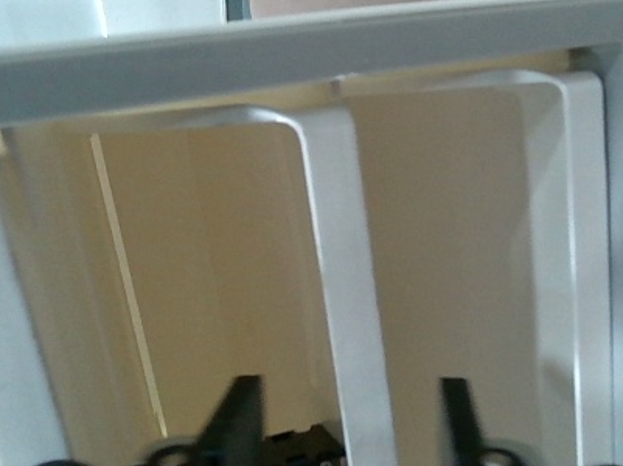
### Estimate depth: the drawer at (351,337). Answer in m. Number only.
0.143

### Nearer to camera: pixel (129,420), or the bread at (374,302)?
not in frame

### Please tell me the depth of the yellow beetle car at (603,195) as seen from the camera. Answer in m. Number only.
yellow beetle car not visible

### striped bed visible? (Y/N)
N

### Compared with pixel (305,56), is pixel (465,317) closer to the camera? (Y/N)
N

